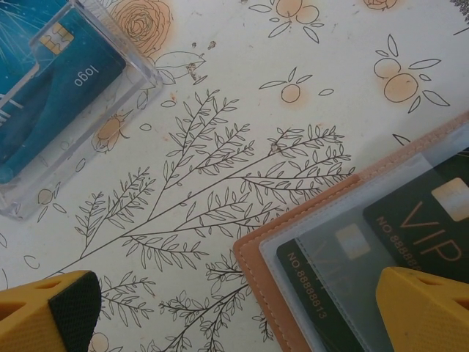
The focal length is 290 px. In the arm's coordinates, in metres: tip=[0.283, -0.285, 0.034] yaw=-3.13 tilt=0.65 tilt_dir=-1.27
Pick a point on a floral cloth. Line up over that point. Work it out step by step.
Floral cloth: pixel (242, 88)
Where the gripper would land: (250, 272)
Gap right in the picture ≈ -0.001 m
Gap up in the picture ≈ 0.080 m
Picture right, in the arm's axes = (cos(yaw), sin(yaw)) = (cos(-3.13), sin(-3.13)) = (-1.000, -0.012)
Picture up, in the arm's axes = (-sin(yaw), cos(yaw)) = (0.012, -1.000)
Move = gap right × picture right + gap up × picture up = -0.001 × (-1.000, -0.012) + 0.080 × (0.012, -1.000) = (0.002, -0.080) m
Target = tip + move = (0.283, -0.285) + (0.002, -0.080) = (0.285, -0.365) m
Length of the move = √(0.002² + (-0.080)²) = 0.080 m
Lined up already (within 0.02 m)? 0.080 ≥ 0.02, so no
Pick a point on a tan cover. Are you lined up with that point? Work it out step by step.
Tan cover: pixel (256, 279)
Where the gripper would land: (250, 272)
Gap right in the picture ≈ 0.003 m
Gap up in the picture ≈ -0.002 m
Picture right, in the arm's axes = (cos(yaw), sin(yaw)) = (cos(-3.13), sin(-3.13)) = (-1.000, -0.012)
Picture up, in the arm's axes = (-sin(yaw), cos(yaw)) = (0.012, -1.000)
Move = gap right × picture right + gap up × picture up = 0.003 × (-1.000, -0.012) + (-0.002) × (0.012, -1.000) = (-0.003, 0.002) m
Target = tip + move = (0.283, -0.285) + (-0.003, 0.002) = (0.280, -0.283) m
Length of the move = √((-0.003)² + 0.002²) = 0.004 m
Lined up (within 0.02 m)? 0.004 < 0.02, so yes
